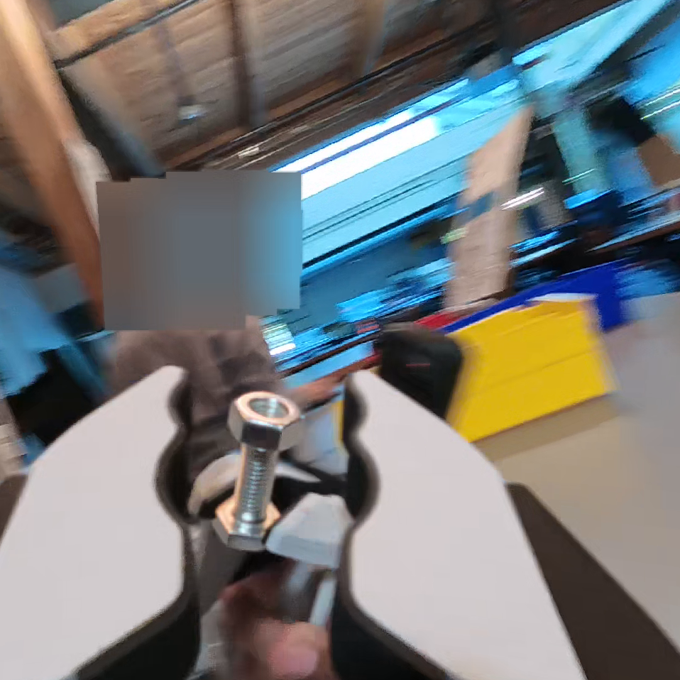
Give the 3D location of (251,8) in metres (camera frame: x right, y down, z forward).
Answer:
(-0.718, -2.405, 4.535)

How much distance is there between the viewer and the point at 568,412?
2.097ft

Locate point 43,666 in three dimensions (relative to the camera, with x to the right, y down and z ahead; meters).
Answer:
(-0.034, 0.037, 0.057)

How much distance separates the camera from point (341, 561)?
7.8 centimetres

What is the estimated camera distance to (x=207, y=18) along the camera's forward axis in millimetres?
4538

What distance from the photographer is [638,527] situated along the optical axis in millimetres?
357

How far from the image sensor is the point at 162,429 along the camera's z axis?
101 mm

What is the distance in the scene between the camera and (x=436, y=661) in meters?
0.06

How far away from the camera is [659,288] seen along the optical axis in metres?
5.36

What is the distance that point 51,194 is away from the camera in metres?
2.05

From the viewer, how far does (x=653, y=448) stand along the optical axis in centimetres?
46.6
